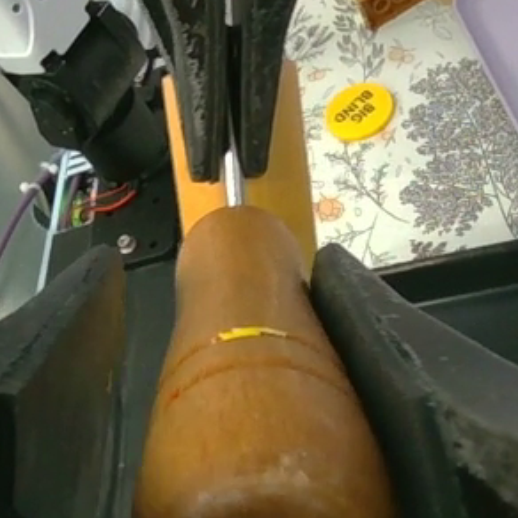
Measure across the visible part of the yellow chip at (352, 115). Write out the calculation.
Physical size ≈ 5.1 cm
Edge pixels: (327, 128), (392, 96)
Size in pixels = √((392 − 327)² + (128 − 96)²) = 72 px
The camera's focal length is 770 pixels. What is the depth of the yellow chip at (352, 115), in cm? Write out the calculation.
Depth = focal length × physical size ÷ size in pixels = 770 × 5.1 ÷ 72 = 54.5 cm
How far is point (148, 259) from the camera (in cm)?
54.8
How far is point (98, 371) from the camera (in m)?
0.109
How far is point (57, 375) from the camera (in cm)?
8.6
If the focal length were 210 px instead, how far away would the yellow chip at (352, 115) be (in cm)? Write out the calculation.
Depth = focal length × physical size ÷ size in pixels = 210 × 5.1 ÷ 72 = 14.9 cm
